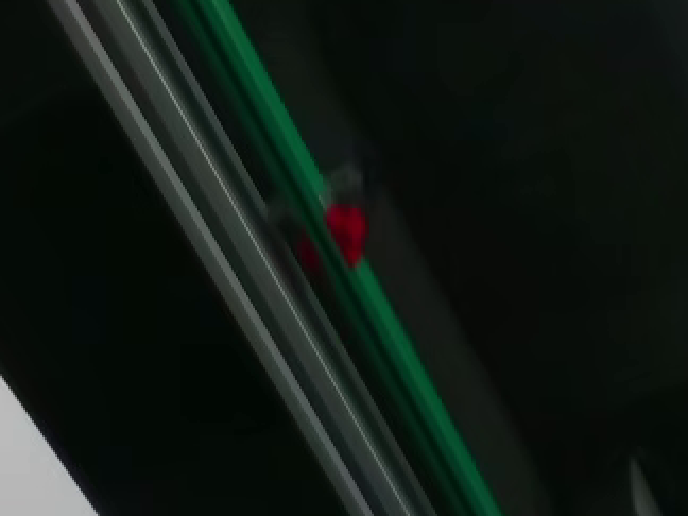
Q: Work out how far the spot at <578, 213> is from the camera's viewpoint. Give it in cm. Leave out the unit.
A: 278.2
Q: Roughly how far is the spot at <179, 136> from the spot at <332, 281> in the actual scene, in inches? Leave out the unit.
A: 15.7
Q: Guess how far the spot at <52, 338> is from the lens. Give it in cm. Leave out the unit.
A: 269.2
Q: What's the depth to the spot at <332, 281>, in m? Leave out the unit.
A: 2.316
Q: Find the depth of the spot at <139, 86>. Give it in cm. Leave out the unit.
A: 209.6
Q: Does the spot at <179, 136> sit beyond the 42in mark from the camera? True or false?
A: true
